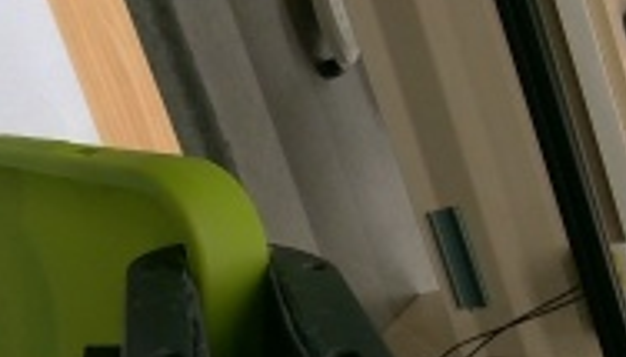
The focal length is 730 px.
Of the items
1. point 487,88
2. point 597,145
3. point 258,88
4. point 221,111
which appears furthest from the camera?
point 258,88

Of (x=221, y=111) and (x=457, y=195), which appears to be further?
(x=221, y=111)

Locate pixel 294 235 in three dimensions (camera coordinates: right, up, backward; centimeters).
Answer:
(-4.9, -13.8, -177.3)

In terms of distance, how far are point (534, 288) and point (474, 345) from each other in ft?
0.568

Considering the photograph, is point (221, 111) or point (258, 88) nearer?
point (221, 111)

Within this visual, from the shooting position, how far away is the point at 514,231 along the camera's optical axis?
57.58 inches

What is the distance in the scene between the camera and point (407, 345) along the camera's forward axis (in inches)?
72.26

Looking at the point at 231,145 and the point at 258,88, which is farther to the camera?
the point at 258,88

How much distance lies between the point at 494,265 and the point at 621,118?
35.4 centimetres

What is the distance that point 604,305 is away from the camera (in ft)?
3.515

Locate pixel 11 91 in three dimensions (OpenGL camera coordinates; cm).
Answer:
(-17.7, 5.3, -41.0)

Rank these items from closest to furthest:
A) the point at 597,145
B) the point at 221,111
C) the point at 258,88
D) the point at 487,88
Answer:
the point at 597,145, the point at 487,88, the point at 221,111, the point at 258,88

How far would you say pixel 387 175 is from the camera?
2248 millimetres

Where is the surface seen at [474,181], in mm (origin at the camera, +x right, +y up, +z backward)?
(296, -12, -1477)

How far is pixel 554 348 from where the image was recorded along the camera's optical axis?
1.472 meters

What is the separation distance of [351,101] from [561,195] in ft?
3.784

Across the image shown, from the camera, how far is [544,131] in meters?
1.053

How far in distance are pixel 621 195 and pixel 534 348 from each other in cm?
35.1

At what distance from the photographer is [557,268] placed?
1.443m

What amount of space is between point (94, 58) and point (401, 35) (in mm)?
1039

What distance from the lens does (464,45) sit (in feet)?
4.689

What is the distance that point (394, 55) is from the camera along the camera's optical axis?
4.899 feet

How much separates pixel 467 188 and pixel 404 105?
0.663 feet
